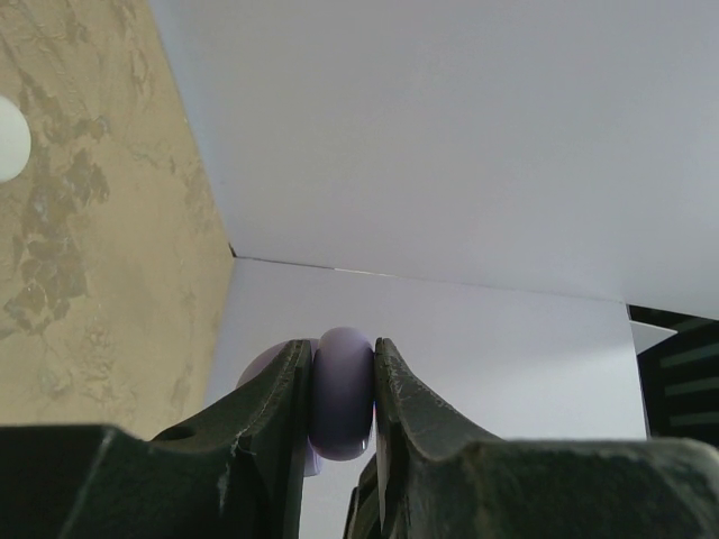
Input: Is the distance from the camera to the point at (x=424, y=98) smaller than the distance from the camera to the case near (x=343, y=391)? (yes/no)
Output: no
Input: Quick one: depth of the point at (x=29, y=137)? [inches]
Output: 10.0 in
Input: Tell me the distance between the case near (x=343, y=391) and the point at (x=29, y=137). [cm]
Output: 25.7 cm
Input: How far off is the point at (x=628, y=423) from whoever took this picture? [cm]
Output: 93.4 cm
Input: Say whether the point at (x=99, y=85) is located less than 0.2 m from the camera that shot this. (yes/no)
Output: no
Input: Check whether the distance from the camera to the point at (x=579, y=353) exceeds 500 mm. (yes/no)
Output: yes
